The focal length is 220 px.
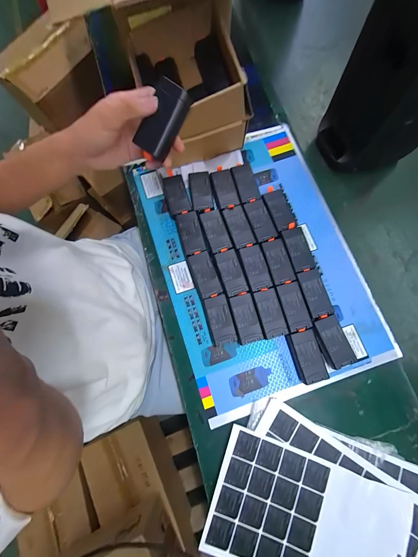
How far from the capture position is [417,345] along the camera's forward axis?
1.293ft

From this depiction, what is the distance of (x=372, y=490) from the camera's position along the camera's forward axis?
1.096 feet

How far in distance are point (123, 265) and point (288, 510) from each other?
52.7 cm

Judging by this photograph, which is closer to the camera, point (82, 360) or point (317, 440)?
point (82, 360)

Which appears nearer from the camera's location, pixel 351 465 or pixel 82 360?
pixel 82 360

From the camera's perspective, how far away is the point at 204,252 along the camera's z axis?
1.371 ft

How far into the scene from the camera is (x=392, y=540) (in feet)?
1.054

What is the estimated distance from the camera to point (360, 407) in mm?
370

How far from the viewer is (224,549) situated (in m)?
0.335

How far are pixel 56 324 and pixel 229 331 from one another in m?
0.253

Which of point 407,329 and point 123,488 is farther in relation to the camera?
point 123,488

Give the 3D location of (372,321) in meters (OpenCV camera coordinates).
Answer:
(0.313, 0.082, 0.396)

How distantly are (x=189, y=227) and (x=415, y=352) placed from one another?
0.496m

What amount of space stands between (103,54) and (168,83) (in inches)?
9.05

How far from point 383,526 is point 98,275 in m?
0.615

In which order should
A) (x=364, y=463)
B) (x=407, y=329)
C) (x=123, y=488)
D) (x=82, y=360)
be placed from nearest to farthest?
(x=82, y=360) < (x=364, y=463) < (x=407, y=329) < (x=123, y=488)

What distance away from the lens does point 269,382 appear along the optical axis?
38.9 cm

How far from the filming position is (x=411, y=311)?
0.406m

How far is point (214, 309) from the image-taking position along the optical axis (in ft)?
1.300

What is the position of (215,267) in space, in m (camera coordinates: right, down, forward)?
(0.015, -0.022, 0.416)

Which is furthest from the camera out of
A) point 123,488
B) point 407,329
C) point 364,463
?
point 123,488

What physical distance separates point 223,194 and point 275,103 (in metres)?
0.292

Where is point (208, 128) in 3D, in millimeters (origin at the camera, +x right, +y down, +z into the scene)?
(1, -282, 405)
